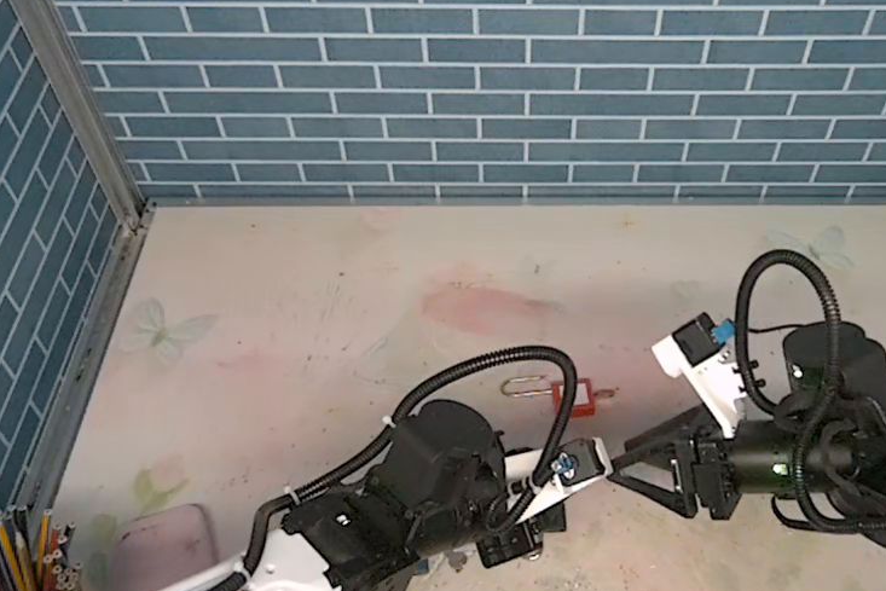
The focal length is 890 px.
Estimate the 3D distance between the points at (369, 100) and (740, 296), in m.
0.653
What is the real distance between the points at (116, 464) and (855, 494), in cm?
77.7
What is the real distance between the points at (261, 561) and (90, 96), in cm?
78.7
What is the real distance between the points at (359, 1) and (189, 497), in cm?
58.8
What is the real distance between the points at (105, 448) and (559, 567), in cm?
52.5
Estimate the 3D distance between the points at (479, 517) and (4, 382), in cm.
60.9
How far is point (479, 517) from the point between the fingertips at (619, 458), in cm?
13.1
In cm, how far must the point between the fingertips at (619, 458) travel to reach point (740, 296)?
18.2
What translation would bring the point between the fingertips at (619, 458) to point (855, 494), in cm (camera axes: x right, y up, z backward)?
14.0, 0.6, 15.1
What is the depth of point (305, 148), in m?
1.201
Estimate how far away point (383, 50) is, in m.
1.082
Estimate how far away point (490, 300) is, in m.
1.133
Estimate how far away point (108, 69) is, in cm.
110.8
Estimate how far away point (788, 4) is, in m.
1.034
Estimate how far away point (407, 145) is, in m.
1.197
